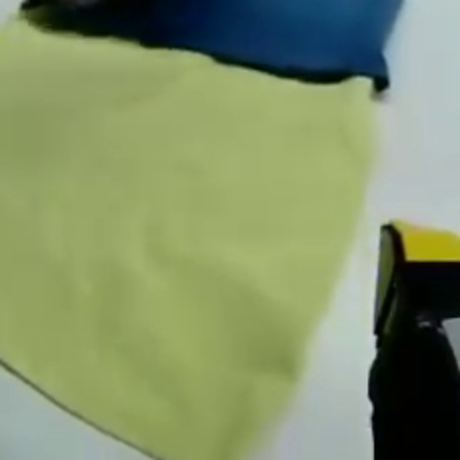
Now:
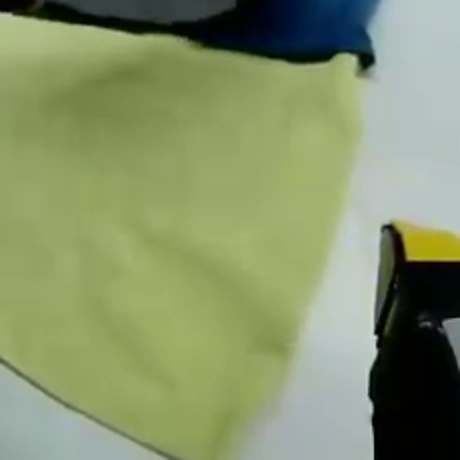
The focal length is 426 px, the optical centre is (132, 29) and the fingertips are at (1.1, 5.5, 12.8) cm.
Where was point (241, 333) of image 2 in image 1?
[249, 344]
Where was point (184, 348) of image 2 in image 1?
[191, 357]
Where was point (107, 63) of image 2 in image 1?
[119, 74]
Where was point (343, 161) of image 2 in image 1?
[357, 181]
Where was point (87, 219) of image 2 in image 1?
[94, 227]
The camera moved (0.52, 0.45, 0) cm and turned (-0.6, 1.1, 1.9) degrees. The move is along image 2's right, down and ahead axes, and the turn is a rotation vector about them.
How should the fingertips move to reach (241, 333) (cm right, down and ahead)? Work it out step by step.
In image 1: (249, 344)
Lens distortion: too large to triangulate
Depth by eye ~ 13.4 cm
Right of the camera ~ 4.3 cm
Down from the camera ~ 12.1 cm
Offset = (right, down, depth) - fingertips = (4.3, 12.1, 13.4) - (1.1, 5.5, 12.8) = (3.2, 6.6, 0.6) cm
Between the fingers? no
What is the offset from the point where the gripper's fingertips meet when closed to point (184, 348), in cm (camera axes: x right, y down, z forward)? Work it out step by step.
In image 1: (191, 357)
Lens distortion: too large to triangulate
Depth by eye ~ 13.3 cm
Right of the camera ~ 2.0 cm
Down from the camera ~ 12.7 cm
Offset = (right, down, depth) - fingertips = (2.0, 12.7, 13.3) - (1.1, 5.5, 12.8) = (0.9, 7.2, 0.5) cm
Between the fingers? no
